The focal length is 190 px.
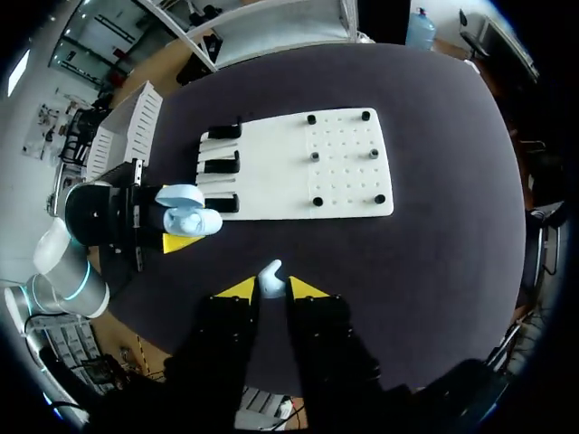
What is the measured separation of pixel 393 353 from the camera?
0.189m

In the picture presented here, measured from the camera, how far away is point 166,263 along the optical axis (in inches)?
12.49

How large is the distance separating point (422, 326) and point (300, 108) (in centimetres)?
38.9

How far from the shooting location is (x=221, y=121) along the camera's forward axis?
1.028ft

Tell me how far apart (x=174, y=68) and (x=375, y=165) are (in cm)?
264.9

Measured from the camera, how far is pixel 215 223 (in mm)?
152

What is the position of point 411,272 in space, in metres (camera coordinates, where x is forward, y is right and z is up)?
(0.202, 0.178, -0.083)

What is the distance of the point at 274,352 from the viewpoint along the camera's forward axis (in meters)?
0.243

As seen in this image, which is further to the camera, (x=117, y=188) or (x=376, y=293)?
(x=376, y=293)

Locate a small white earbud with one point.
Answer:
(270, 274)

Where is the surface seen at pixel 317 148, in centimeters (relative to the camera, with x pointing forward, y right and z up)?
(25.0, 5.4, 8.5)

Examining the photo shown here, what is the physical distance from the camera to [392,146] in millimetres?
225

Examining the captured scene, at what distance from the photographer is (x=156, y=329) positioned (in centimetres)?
32.1

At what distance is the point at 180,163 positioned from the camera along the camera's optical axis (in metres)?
0.332

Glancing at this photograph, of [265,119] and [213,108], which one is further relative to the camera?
[213,108]

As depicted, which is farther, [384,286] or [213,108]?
[213,108]

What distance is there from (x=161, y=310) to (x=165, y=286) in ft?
0.227

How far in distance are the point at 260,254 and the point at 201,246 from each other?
106mm
